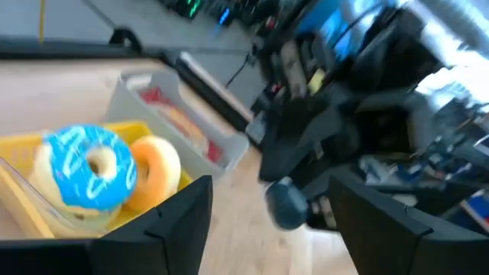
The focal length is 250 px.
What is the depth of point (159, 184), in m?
0.26
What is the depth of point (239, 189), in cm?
45.6
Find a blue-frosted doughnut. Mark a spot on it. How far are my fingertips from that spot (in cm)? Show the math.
Where the fingertips would meet: at (269, 183), depth ≈ 11.0 cm
Blue-frosted doughnut: at (90, 191), depth ≈ 19.8 cm
Forward = object depth - fingertip depth = 19.8 - 11.0 = 8.8 cm
Right of the fingertips ≈ -13.6 cm
Down from the fingertips ≈ 2.2 cm
Straight-line distance = sqrt(forward^2 + right^2 + down^2) = sqrt(8.8^2 + (-13.6)^2 + 2.2^2) = 16.3 cm
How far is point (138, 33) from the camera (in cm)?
272.4
